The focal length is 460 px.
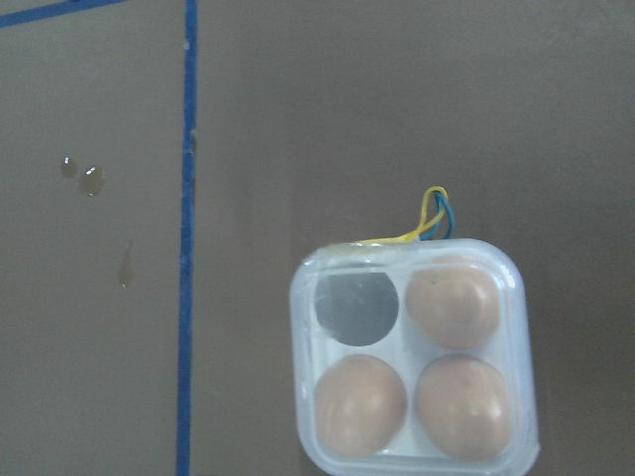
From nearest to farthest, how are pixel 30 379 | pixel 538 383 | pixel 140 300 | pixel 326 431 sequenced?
pixel 326 431
pixel 538 383
pixel 140 300
pixel 30 379

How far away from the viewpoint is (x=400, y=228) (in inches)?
10.16

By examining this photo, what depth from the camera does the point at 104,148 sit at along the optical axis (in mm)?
318

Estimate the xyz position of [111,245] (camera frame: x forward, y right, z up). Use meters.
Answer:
(0.312, -0.141, -0.006)

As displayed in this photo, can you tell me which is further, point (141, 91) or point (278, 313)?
point (141, 91)

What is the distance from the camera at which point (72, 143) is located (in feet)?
1.070

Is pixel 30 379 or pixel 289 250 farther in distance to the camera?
pixel 30 379

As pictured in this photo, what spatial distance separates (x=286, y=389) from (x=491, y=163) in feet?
0.569

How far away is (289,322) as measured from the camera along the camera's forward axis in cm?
27.3

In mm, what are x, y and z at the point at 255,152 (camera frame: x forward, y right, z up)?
(286, -39, 53)

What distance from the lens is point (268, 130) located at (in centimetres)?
28.5

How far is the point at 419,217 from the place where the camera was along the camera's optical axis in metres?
0.255

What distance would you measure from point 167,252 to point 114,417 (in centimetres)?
11.6

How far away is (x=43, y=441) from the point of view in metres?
0.319

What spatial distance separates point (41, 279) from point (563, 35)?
36.5cm

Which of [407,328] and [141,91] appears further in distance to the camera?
[141,91]

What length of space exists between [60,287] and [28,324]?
3.9 cm

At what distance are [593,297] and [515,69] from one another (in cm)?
12.6

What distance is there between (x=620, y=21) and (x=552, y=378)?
0.186 metres

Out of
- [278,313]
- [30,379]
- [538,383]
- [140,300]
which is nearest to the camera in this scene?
[538,383]

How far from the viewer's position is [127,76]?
0.316 meters

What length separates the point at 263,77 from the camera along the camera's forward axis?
0.288 meters

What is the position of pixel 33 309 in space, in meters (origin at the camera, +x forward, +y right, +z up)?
(0.328, -0.205, -0.053)
